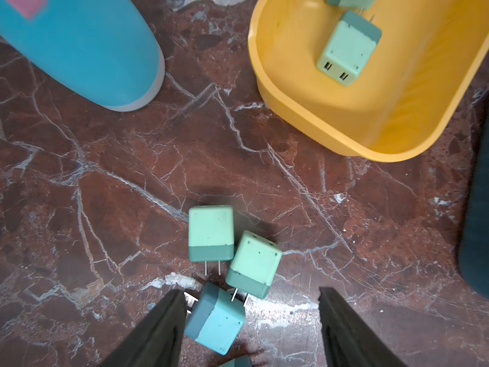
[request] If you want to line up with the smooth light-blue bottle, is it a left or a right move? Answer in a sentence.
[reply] Relative to the gripper, the smooth light-blue bottle is on the left.
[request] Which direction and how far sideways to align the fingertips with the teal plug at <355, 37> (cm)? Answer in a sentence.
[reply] For the fingers to line up with the teal plug at <355, 37>, the hand should shift 9.4 cm right.
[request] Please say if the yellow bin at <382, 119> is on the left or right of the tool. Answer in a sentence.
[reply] From the hand's current position, the yellow bin is to the right.
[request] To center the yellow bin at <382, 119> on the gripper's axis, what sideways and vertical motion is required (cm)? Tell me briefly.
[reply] Shift 13.6 cm right and 4.6 cm up.
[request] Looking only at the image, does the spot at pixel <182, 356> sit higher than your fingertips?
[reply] No.
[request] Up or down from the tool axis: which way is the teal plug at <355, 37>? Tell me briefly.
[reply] It's up.
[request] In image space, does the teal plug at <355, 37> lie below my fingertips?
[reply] No.
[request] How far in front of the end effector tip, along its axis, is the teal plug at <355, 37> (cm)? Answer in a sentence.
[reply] For the fingertips to be even with the teal plug at <355, 37>, the arm must advance 15.8 cm.
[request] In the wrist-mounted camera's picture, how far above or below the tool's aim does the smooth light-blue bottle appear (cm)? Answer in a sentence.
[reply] Measured in the wrist cam image, the smooth light-blue bottle's vertical distance from the end effector's aim line is 10.3 cm up.
